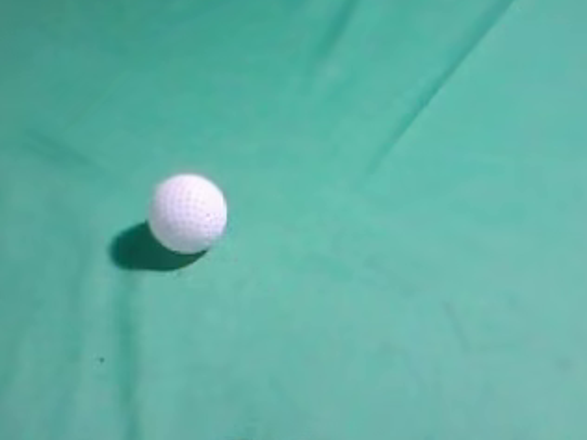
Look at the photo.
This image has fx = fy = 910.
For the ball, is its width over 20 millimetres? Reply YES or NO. YES
